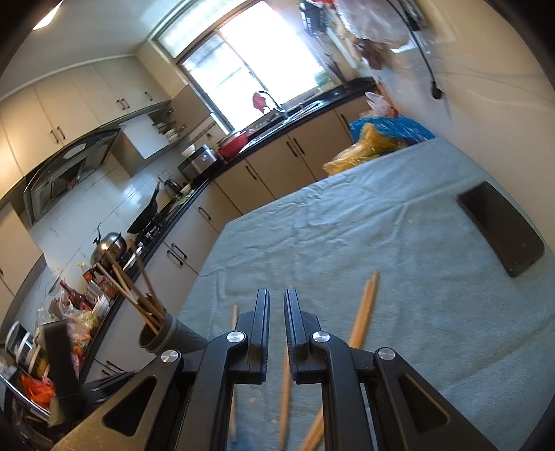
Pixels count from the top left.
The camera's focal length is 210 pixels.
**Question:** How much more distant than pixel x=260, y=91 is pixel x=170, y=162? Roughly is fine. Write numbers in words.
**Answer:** Fifty-five centimetres.

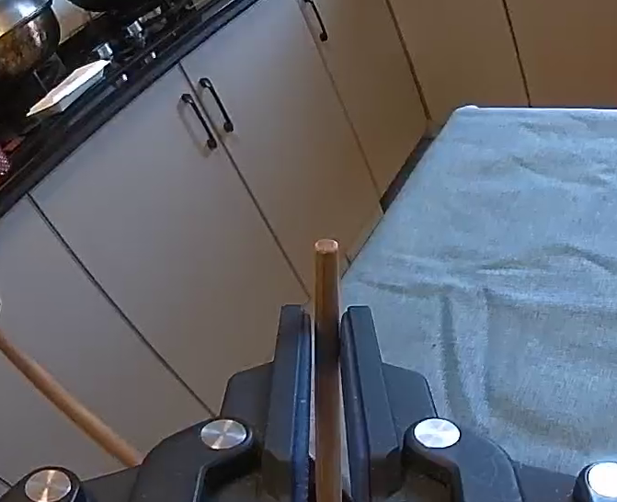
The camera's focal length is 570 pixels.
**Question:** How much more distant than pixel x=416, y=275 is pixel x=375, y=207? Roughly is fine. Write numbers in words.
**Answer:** One hundred twenty-one centimetres.

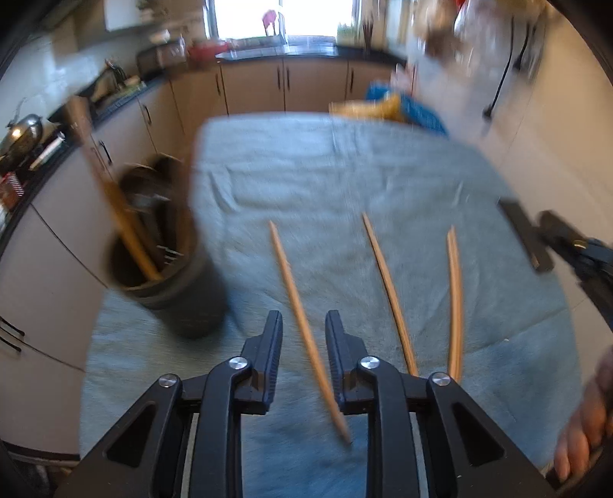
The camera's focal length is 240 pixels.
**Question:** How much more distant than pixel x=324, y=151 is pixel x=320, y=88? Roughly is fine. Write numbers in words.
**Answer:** Seventy-five centimetres.

